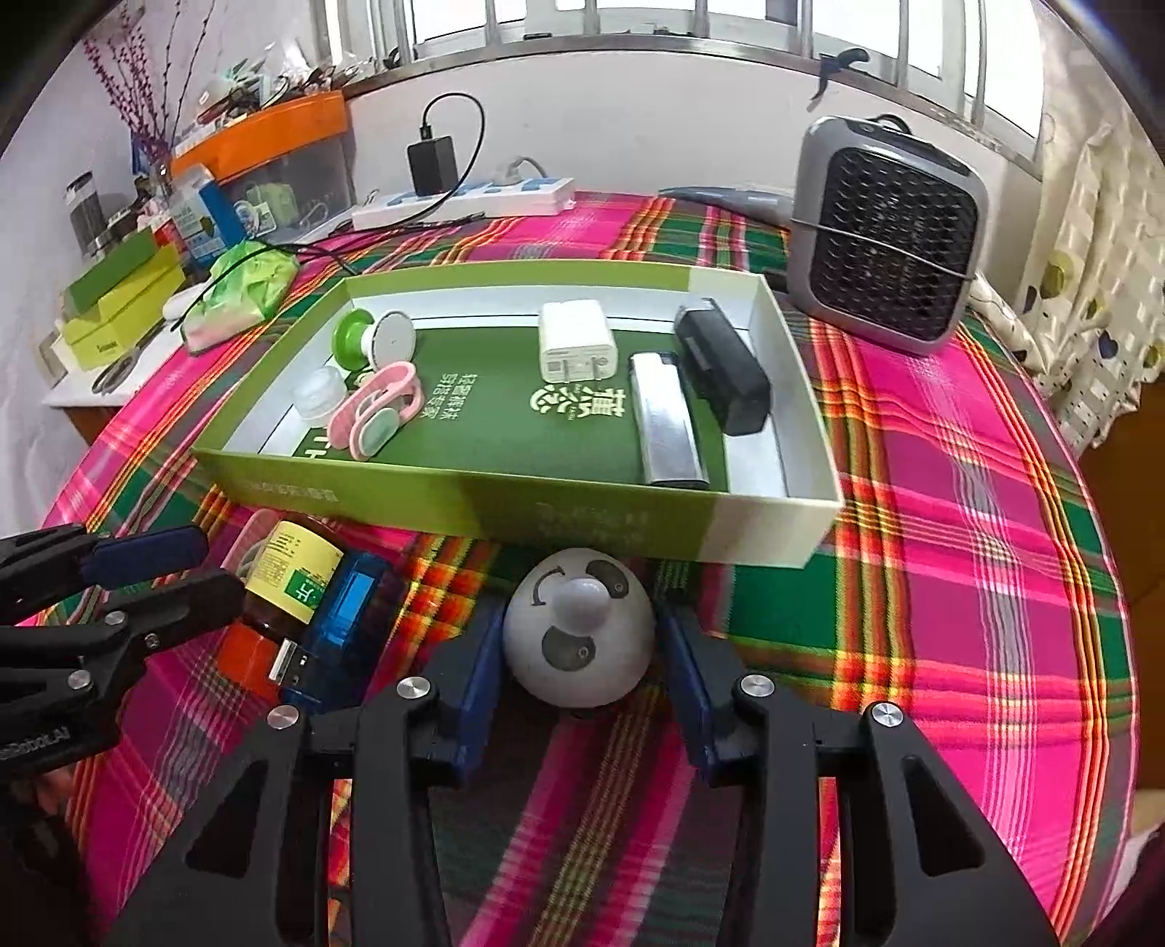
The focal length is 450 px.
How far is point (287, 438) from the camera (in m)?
0.18
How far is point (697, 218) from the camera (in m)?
0.36
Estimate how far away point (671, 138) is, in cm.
44.0
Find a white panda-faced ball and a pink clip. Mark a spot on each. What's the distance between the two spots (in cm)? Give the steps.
White panda-faced ball: at (580, 623), depth ≈ 10.1 cm
Pink clip: at (394, 382), depth ≈ 18.4 cm
Difference in the image plane ≈ 11.4 cm
Depth difference = 18.4 − 10.1 = 8.3 cm
Distance = √(difference in the image plane² + depth difference²) = √(11.4² + 8.3²) = 14.1 cm
